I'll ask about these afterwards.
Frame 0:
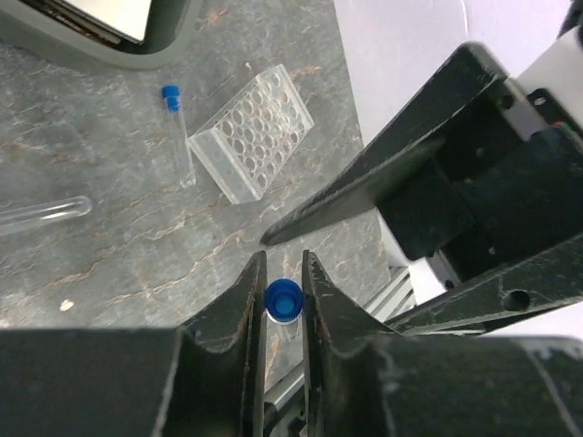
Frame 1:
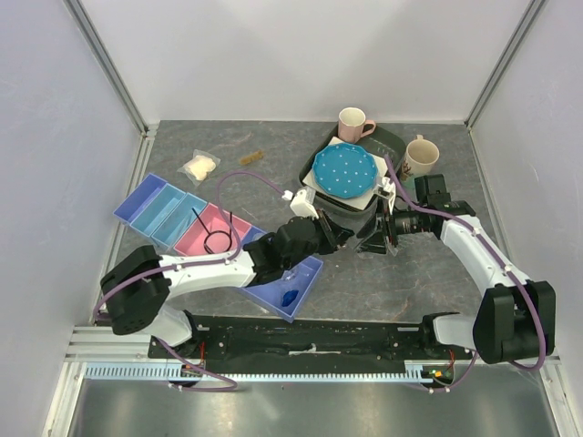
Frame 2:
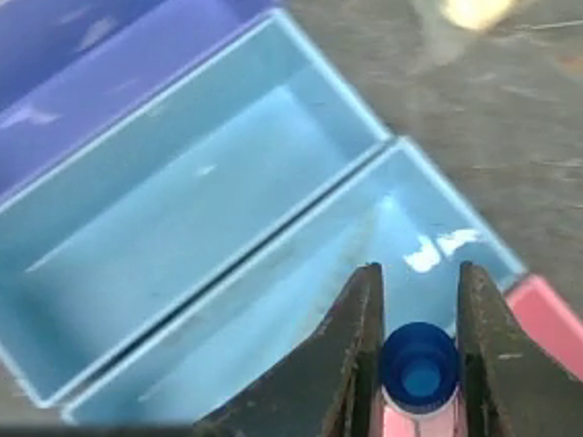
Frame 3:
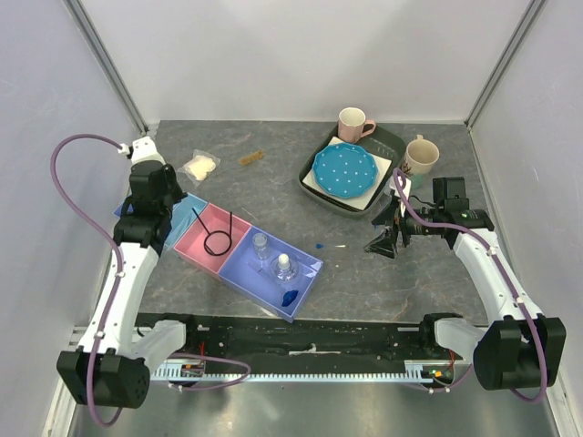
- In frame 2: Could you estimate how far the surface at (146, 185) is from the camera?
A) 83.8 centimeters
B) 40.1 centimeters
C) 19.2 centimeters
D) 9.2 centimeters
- B) 40.1 centimeters
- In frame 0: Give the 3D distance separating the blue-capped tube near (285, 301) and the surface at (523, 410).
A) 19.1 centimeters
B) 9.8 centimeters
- B) 9.8 centimeters
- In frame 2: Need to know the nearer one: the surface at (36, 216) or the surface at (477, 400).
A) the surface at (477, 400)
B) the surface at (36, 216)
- A) the surface at (477, 400)
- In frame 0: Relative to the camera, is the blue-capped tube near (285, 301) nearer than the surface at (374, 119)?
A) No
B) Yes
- B) Yes
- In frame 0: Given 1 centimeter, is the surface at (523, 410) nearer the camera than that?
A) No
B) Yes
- A) No
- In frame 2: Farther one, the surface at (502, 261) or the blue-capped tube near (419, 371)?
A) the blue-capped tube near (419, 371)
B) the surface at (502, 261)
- B) the surface at (502, 261)
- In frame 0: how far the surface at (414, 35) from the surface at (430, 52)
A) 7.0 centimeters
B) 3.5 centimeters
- B) 3.5 centimeters
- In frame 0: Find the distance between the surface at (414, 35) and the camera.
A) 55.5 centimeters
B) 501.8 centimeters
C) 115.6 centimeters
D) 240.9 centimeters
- A) 55.5 centimeters
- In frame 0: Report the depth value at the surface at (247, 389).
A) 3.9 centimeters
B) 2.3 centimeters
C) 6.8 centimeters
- C) 6.8 centimeters
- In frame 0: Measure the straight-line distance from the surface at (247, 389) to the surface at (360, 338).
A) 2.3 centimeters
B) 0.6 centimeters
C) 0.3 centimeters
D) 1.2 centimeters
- A) 2.3 centimeters
